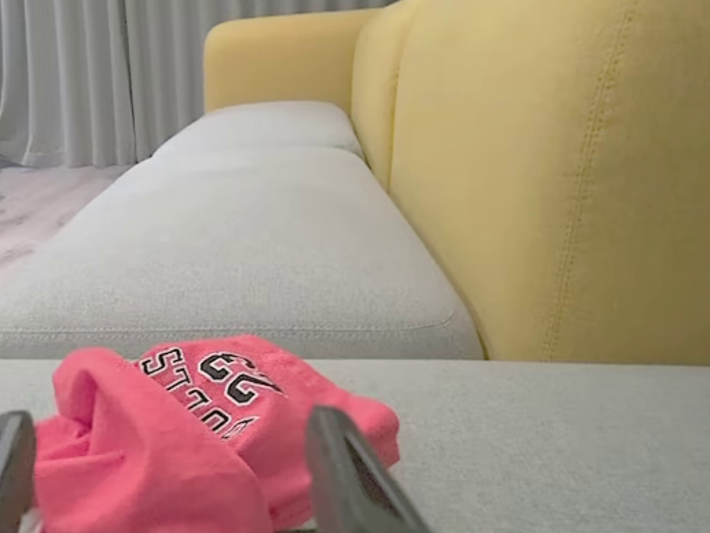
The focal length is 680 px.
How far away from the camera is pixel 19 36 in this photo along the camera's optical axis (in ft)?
11.461

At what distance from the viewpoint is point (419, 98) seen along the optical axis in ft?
4.171

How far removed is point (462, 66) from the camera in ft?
3.119

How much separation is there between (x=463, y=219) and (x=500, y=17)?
0.217 metres

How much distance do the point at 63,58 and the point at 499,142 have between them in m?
3.423

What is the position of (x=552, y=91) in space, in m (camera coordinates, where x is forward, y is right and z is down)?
(0.622, 0.151, -0.139)

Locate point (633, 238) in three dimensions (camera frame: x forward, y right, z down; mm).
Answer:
(602, 205, -19)

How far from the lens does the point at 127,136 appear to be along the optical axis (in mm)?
3691

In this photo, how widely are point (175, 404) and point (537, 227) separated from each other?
45.6 cm

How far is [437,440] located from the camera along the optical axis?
40.2cm

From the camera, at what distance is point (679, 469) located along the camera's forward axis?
1.294 ft

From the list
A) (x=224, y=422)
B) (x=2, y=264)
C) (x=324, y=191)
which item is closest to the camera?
(x=224, y=422)

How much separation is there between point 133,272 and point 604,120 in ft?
1.488

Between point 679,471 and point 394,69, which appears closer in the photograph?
point 679,471

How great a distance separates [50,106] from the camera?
3613mm

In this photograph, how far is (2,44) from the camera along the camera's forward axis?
349.8cm

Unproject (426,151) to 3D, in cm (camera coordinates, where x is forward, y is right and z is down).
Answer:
(113.0, 10.2, -17.3)

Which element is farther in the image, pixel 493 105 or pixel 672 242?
pixel 493 105

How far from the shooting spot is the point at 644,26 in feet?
1.861

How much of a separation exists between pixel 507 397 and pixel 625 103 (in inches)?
9.80

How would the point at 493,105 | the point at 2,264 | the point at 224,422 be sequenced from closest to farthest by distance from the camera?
the point at 224,422 → the point at 493,105 → the point at 2,264

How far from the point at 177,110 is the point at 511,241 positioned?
3.271 metres
